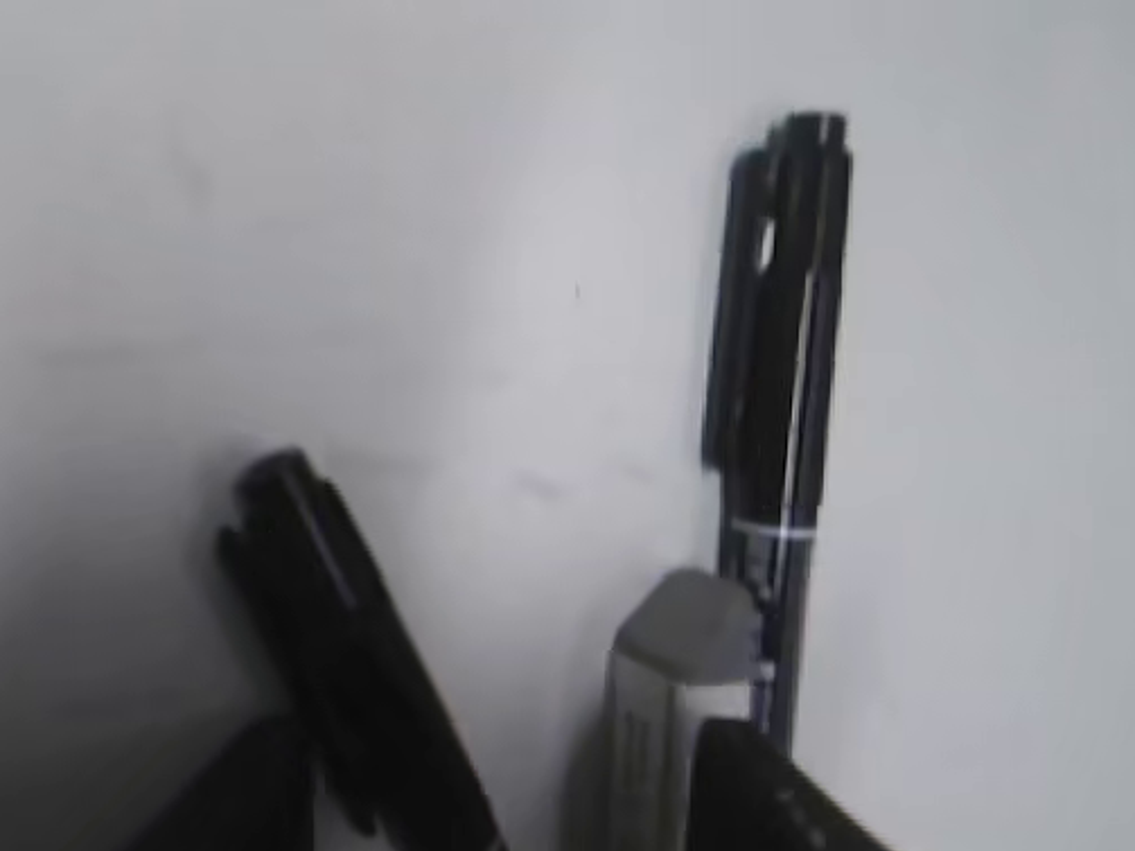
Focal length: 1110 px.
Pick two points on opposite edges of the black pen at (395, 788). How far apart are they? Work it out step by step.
Real size ≈ 1.5 cm
Edge pixels: (349, 812), (466, 754)
Size in pixels = √((466 - 349)² + (812 - 754)²) = 131 px
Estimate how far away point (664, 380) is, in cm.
13.4
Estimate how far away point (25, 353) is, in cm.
10.4
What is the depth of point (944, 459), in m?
0.154
